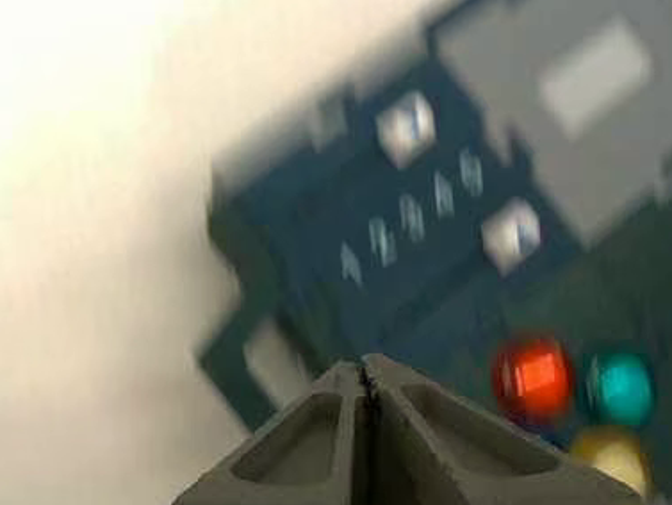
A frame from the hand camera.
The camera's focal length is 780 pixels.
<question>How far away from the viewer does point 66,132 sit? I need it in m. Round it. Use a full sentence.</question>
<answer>Point 66,132 has a depth from the camera of 0.29 metres.</answer>
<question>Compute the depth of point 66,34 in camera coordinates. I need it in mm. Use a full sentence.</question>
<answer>The distance from the camera to point 66,34 is 290 millimetres.</answer>
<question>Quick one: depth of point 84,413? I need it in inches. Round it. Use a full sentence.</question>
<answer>Measured from the camera, point 84,413 is 12 inches away.</answer>
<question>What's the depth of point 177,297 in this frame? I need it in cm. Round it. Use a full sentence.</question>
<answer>The distance between the lens and point 177,297 is 31 centimetres.</answer>
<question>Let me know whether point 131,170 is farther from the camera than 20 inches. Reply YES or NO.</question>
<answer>NO.</answer>
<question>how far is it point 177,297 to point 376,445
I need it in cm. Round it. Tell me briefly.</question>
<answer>Straight-line distance, point 177,297 to point 376,445: 19 centimetres.</answer>
